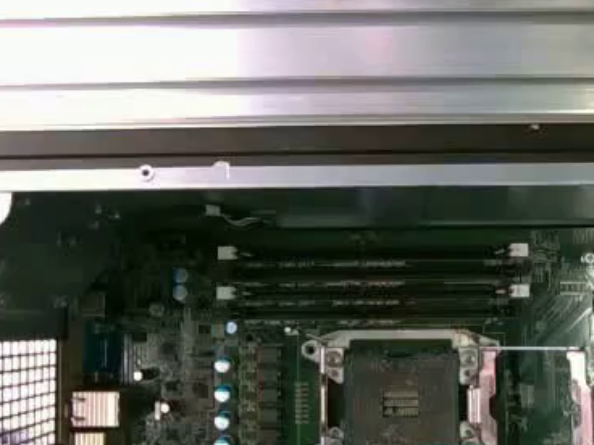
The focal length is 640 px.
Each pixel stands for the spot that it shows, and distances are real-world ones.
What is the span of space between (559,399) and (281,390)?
0.144 meters

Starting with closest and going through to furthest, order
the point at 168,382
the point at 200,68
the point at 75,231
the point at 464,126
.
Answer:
1. the point at 464,126
2. the point at 75,231
3. the point at 168,382
4. the point at 200,68

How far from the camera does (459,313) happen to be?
1.062 ft

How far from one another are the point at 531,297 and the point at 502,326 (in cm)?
2.2

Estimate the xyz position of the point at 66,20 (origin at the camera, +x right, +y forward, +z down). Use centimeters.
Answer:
(-13.2, 39.5, -11.6)

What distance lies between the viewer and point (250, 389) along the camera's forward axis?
1.089ft

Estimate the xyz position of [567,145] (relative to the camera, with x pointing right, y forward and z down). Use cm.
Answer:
(8.0, 18.4, -2.3)

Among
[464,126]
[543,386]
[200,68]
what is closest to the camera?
[464,126]

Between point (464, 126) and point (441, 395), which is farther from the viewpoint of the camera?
point (441, 395)

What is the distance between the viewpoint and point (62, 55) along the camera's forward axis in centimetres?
39.2

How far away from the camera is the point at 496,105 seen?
1.179ft

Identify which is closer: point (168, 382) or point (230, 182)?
point (230, 182)

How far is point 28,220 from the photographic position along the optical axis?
235 mm

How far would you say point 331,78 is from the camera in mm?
373

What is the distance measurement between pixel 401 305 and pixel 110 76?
0.212 meters

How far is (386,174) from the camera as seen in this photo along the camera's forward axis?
0.190m

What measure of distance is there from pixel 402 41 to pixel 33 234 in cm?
23.1

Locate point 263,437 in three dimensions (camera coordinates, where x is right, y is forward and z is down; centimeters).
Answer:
(-1.7, 32.1, 11.0)

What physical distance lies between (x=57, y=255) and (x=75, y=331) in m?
0.075

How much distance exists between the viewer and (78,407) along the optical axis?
31.3cm

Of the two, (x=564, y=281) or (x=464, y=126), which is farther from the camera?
(x=564, y=281)

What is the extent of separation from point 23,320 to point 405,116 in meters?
0.221

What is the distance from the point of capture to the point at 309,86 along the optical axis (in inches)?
14.73
